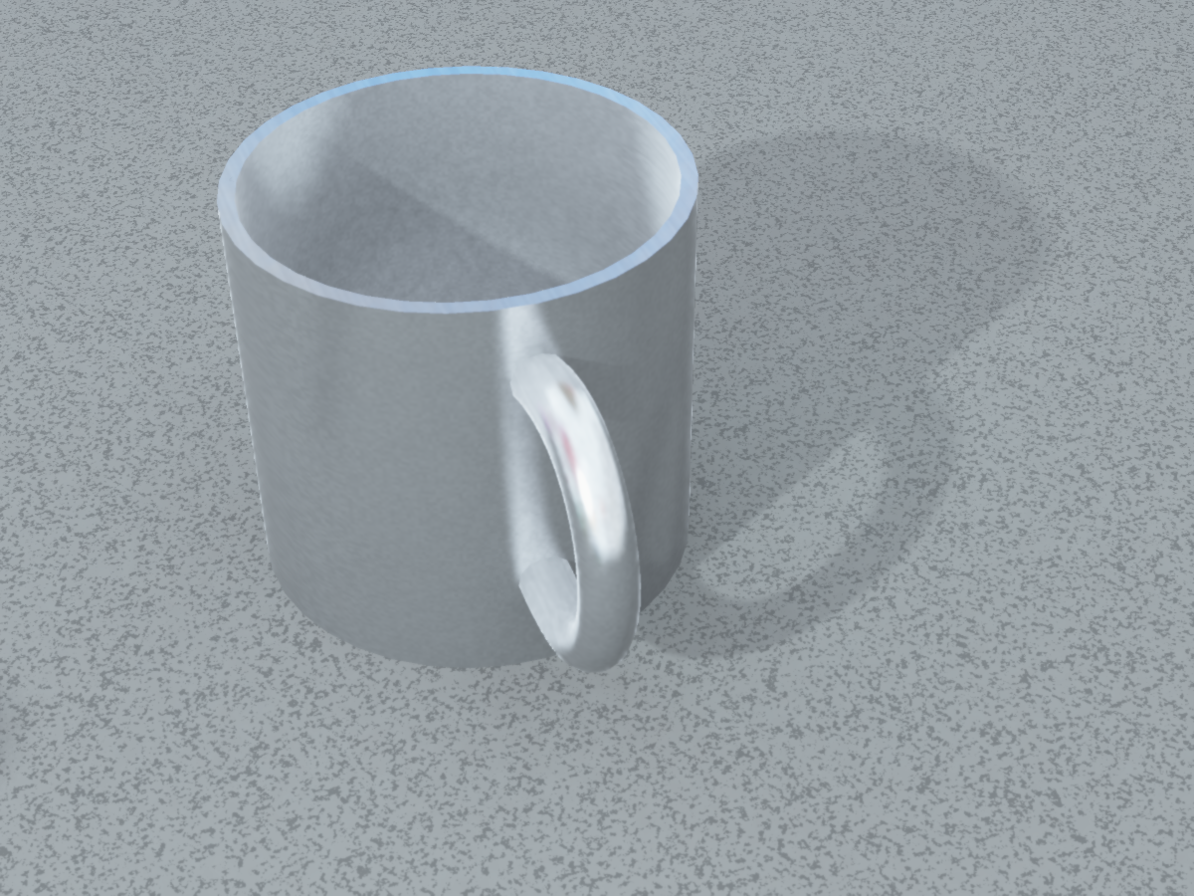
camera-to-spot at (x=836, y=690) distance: 36 cm.
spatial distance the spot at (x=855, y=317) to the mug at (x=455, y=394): 15 cm.
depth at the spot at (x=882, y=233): 48 cm.
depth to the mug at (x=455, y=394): 32 cm.
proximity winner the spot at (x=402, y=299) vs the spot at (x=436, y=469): The spot at (x=436, y=469).
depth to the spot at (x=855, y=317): 45 cm.
